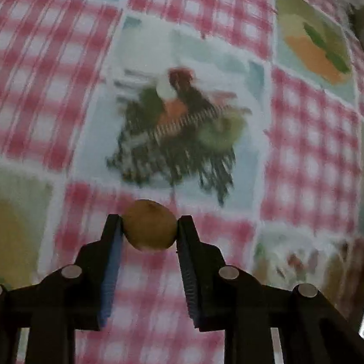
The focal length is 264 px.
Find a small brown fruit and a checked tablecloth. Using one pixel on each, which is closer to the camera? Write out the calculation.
Small brown fruit: at (151, 225), depth ≈ 10.4 cm
Checked tablecloth: at (21, 74), depth ≈ 15.1 cm
Compare the depths: 10.4 < 15.1
Closer to the camera: small brown fruit
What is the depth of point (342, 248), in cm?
17.7
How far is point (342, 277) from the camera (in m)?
0.17
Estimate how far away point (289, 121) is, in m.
0.18
